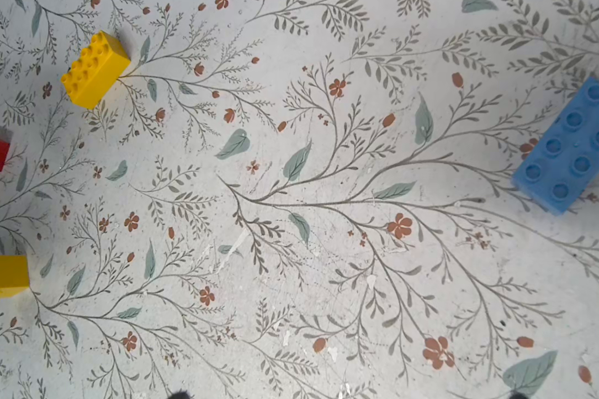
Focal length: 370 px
What's the real length of the yellow brick near [103, 60], longest dimension?
[1] 0.146 m [2] 0.070 m
Answer: [2]
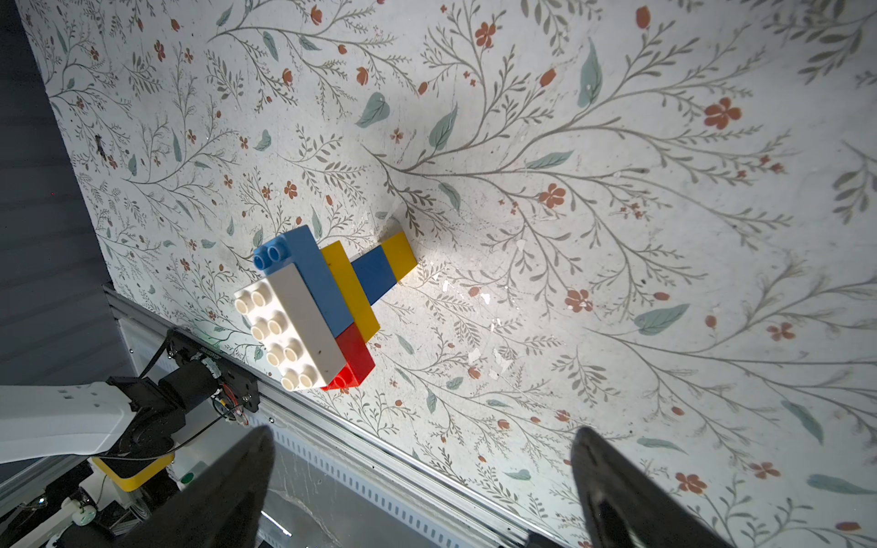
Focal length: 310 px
What's the real length of the white lego brick near [278, 307], longest dimension?
[1] 0.062 m [2] 0.132 m [3] 0.014 m [4] 0.030 m
Answer: [1]
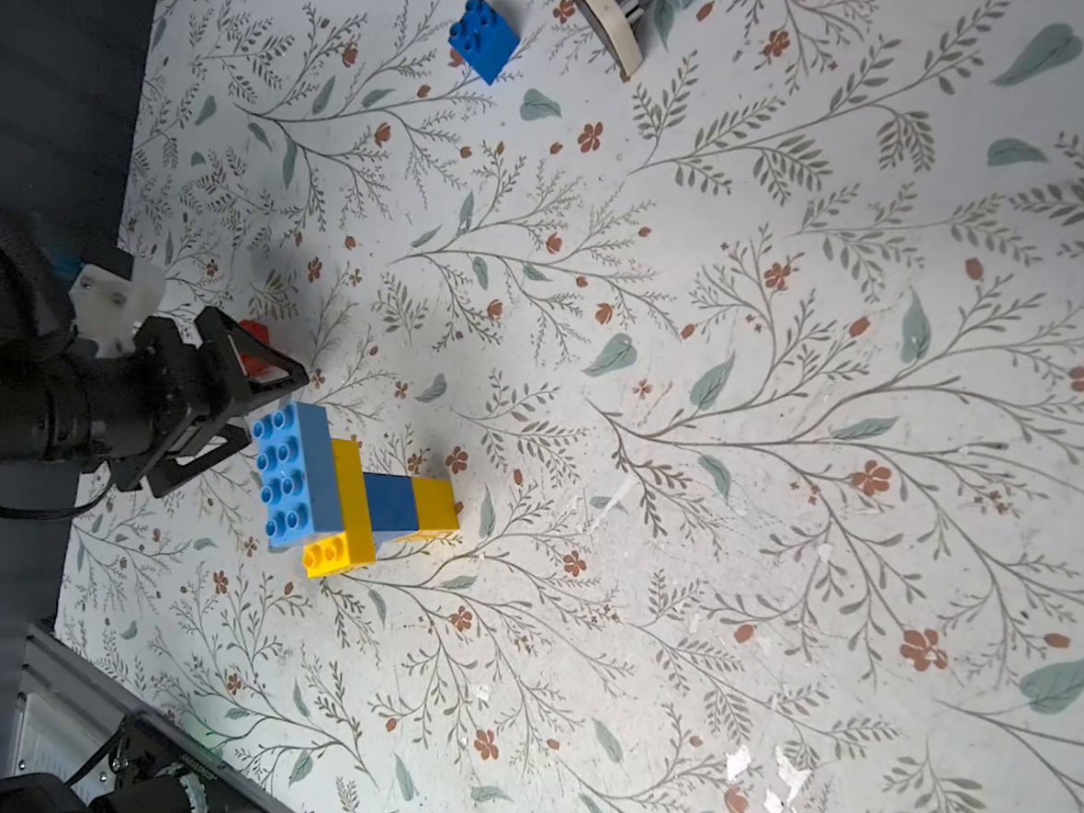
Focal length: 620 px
What's the real length of the blue studded plastic brick near [294, 445], longest dimension?
[1] 0.036 m [2] 0.062 m
Answer: [2]
